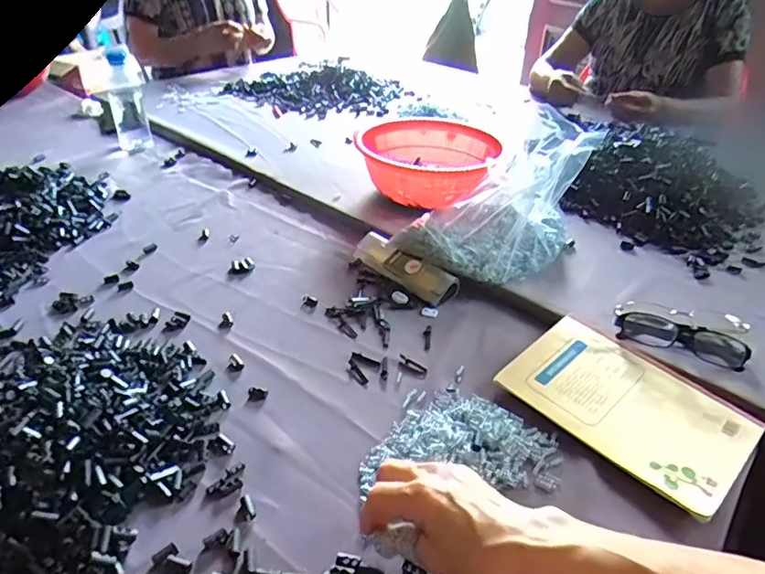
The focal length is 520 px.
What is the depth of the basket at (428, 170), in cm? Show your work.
Opposite edges: (354, 144), (502, 144)
Real size ≈ 23.9 cm
Size in the image = 502 − 354 = 148 px
Distance = focal length × real size ÷ size in the image = 520 × 23.9 ÷ 148 = 84.0 cm
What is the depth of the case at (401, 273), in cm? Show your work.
Opposite edges: (358, 242), (453, 296)
Real size ≈ 14.2 cm
Size in the image = √((453 − 358)² + (296 − 242)²) = 109 px
Distance = focal length × real size ÷ size in the image = 520 × 14.2 ÷ 109 = 67.7 cm
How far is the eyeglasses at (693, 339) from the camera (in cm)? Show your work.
Opposite edges: (613, 310), (752, 349)
Real size ≈ 15.7 cm
Size in the image = √((752 − 613)² + (349 − 310)²) = 144 px
Distance = focal length × real size ÷ size in the image = 520 × 15.7 ÷ 144 = 56.7 cm
